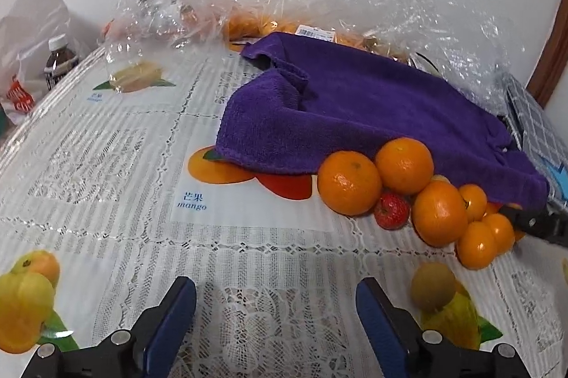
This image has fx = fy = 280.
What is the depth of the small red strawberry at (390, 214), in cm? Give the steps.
Physical size ~ 2.4 cm
Edges: (384, 229), (400, 195)
Size in the image = sqrt((400 - 384)**2 + (229 - 195)**2) = 38 px
Depth = focal length * physical size / size in the image = 280 * 2.4 / 38 = 17.7 cm
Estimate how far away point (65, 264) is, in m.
0.117
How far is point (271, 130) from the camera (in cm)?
17.3
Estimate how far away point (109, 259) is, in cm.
12.6
